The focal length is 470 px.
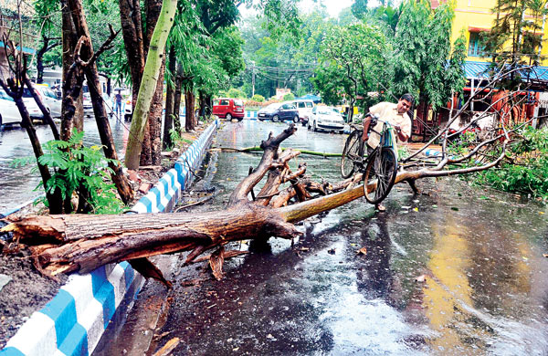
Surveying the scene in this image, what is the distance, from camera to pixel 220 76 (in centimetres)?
2109

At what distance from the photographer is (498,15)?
73.2 ft

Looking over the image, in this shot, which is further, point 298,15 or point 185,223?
point 298,15

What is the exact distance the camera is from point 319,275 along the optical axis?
4.90 meters

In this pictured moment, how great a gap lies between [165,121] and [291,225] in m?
9.30

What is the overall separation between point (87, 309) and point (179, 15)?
927 centimetres

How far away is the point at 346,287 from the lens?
4.59 m

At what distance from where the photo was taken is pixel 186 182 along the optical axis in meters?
10.0

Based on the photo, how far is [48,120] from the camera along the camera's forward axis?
443 cm

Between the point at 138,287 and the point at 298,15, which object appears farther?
the point at 298,15

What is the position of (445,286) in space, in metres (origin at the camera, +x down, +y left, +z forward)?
(1.07, -1.69, 4.69)

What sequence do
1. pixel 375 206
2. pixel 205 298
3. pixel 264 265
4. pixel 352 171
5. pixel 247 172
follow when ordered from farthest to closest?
1. pixel 247 172
2. pixel 352 171
3. pixel 375 206
4. pixel 264 265
5. pixel 205 298

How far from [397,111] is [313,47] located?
67152 mm

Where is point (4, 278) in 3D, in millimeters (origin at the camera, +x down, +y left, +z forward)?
(665, 1777, 3123)

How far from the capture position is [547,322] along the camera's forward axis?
3949 mm

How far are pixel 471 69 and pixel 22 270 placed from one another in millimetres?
28324

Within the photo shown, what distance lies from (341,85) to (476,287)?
31266 mm

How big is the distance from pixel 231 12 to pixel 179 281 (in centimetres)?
1848

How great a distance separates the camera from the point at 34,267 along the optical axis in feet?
10.9

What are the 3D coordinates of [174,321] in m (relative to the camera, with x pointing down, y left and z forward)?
(1.17, 0.80, 3.85)

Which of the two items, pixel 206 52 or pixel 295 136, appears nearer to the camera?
pixel 206 52

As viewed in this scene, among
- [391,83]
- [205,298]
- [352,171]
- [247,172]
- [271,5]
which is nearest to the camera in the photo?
[205,298]

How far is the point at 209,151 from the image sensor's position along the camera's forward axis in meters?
16.8
